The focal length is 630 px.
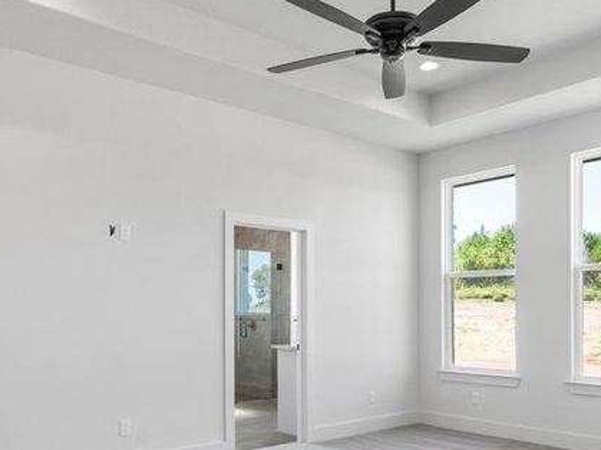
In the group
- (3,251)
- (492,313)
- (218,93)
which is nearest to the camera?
(3,251)

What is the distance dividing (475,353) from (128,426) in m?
3.57

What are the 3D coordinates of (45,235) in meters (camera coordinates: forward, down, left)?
(4.34, 0.09, 1.76)

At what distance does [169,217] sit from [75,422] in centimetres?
170

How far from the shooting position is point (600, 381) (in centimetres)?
525

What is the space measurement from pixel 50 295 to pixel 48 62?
5.30ft

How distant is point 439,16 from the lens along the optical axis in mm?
3149

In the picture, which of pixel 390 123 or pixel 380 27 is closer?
pixel 380 27

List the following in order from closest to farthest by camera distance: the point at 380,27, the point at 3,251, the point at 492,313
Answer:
the point at 380,27 < the point at 3,251 < the point at 492,313

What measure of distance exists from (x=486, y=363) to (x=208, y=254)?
304 centimetres

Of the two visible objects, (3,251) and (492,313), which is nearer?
(3,251)

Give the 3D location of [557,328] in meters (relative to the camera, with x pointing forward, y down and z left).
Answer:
(5.56, 0.95, -2.32)

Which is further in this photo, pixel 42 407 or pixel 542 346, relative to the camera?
pixel 542 346

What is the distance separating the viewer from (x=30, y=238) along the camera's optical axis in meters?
4.28

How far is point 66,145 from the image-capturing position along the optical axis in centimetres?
453

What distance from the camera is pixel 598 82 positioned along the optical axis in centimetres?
491

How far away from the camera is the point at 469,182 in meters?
6.67

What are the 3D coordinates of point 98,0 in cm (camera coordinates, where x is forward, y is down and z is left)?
(402, -134, 123)

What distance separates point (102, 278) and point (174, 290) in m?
0.59

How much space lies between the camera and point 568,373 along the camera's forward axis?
543cm

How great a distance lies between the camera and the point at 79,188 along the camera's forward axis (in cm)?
454

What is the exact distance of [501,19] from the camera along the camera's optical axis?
4.53m

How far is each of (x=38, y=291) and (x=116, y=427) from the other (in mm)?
1147
